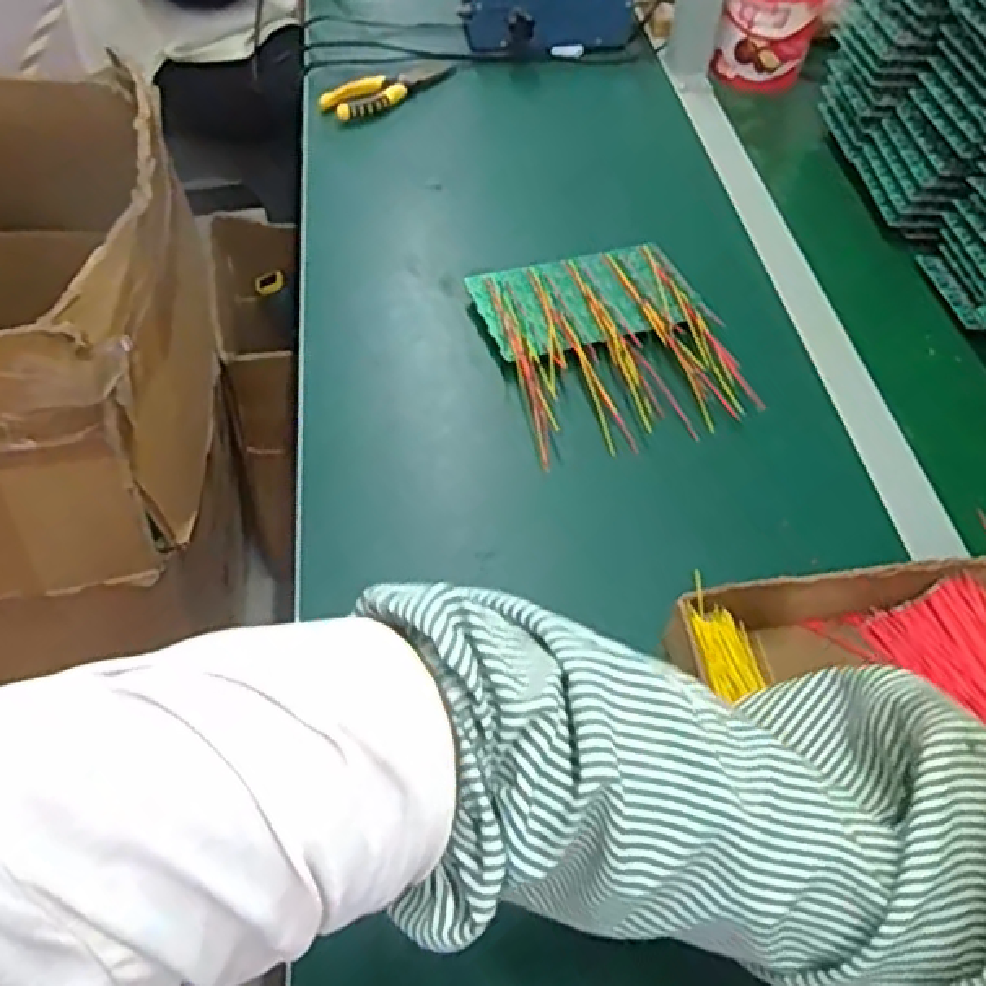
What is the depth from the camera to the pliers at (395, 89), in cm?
97.4
